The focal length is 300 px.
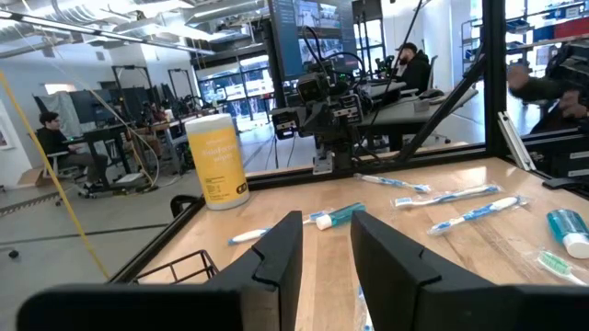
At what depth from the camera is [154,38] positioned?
545.3 centimetres

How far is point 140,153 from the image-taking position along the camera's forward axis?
4633 mm

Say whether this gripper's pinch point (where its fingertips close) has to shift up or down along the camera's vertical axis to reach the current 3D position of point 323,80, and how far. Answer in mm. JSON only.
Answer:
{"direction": "up", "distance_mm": 191}

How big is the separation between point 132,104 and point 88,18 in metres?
1.47

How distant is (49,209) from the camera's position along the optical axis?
13.984 feet

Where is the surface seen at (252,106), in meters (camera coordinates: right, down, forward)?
(-0.830, -1.169, 5.588)

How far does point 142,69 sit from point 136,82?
266 mm

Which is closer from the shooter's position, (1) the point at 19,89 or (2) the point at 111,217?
(2) the point at 111,217

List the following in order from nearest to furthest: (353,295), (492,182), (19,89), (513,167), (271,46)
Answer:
(353,295)
(492,182)
(513,167)
(271,46)
(19,89)

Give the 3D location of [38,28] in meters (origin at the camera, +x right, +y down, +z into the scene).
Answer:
(-4.045, -2.199, 4.619)

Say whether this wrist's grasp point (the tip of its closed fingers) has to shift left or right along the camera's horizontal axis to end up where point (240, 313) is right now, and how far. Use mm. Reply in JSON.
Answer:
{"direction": "left", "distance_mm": 17}

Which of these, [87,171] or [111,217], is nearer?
[111,217]

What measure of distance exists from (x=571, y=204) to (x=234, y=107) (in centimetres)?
554.7

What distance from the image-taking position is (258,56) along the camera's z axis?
5.54 m

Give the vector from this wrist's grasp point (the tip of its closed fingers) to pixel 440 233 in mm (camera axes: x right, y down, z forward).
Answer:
(205, 78, 335)

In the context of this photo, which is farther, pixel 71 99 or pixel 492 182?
pixel 71 99

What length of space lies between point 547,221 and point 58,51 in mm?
6630

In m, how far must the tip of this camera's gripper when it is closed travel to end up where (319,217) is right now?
0.43

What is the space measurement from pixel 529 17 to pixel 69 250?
6.10 meters

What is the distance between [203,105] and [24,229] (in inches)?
124.79

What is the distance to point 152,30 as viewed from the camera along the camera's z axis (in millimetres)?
5308

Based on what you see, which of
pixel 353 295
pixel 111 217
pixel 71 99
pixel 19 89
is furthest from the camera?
pixel 19 89

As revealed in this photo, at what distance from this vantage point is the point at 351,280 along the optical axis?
1.245 ft

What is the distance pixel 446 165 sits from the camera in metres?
0.71

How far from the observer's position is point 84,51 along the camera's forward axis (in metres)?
5.18

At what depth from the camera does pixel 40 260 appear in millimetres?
2665

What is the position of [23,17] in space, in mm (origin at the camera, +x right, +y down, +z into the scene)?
(-3854, -2125, 4174)
